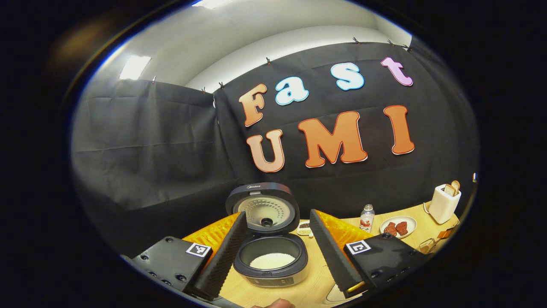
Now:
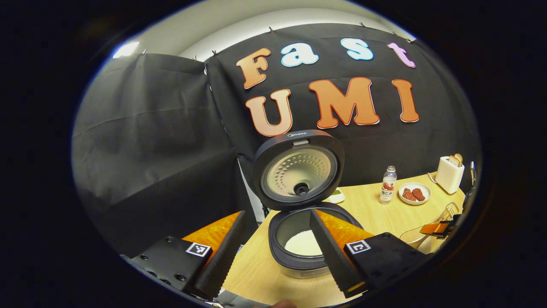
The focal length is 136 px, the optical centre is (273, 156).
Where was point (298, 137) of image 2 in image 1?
[253, 190]
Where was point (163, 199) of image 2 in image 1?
[170, 215]
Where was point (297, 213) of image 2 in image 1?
[263, 239]
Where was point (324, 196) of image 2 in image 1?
[288, 229]
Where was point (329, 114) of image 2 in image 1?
[316, 154]
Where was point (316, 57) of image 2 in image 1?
[306, 93]
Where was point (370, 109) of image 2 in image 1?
[358, 145]
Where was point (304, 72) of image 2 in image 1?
[295, 110]
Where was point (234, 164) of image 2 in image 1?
hidden
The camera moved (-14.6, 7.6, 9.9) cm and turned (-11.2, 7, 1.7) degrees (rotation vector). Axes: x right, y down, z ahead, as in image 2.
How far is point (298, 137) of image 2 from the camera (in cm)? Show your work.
In image 1: (253, 190)
Lens distortion: too large to triangulate
Depth ≈ 25.7 cm
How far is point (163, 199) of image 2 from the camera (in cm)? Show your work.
In image 1: (170, 215)
Lens distortion: too large to triangulate
Depth ≈ 46.9 cm
